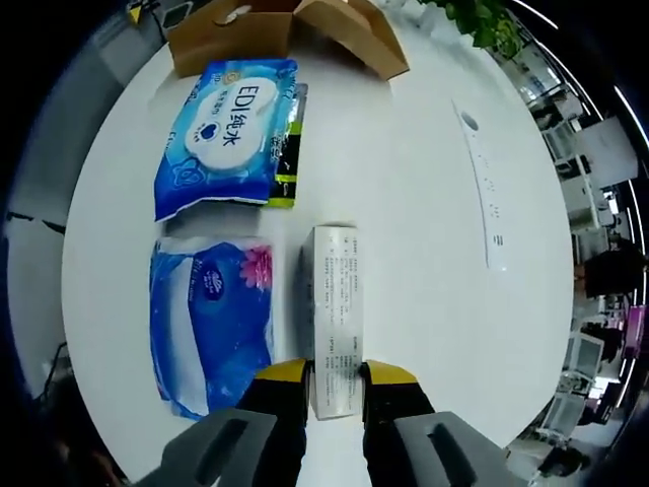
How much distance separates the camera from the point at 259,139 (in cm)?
13.9

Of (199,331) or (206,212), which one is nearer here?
(199,331)

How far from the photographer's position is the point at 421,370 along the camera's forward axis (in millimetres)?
191

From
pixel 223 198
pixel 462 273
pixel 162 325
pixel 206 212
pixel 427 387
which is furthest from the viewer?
pixel 462 273

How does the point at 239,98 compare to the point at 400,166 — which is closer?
the point at 239,98

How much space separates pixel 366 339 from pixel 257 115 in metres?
0.214

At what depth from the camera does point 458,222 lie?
220 millimetres

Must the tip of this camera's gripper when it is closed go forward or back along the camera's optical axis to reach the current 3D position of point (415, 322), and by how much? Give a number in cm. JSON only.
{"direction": "forward", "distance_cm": 6.5}

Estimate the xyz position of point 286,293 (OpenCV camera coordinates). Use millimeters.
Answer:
(-38, 26, 167)

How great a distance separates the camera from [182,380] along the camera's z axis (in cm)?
8.4

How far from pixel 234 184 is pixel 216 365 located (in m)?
0.113

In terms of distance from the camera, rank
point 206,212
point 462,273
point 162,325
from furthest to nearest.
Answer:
point 462,273, point 206,212, point 162,325

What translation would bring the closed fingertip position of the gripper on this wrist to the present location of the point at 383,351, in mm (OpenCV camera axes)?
(34, 28, 55)

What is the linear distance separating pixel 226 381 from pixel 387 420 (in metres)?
0.088

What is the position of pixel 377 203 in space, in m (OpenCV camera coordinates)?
(0.041, -0.054, 0.194)

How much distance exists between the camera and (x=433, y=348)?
0.196 m

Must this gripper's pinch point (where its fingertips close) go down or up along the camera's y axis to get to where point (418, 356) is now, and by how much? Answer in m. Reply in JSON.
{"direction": "down", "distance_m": 0.042}

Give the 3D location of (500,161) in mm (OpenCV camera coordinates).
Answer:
(298, -177, 269)

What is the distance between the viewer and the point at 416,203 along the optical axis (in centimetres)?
20.6

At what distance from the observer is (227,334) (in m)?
0.103

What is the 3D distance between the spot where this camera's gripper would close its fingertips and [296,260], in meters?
0.082

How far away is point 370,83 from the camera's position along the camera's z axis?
0.214 meters

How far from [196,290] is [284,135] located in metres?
0.128

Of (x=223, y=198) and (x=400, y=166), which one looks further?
(x=400, y=166)

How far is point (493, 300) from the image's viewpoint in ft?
0.744

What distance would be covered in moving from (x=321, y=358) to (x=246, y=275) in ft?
0.209

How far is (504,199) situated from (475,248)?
13.5 centimetres
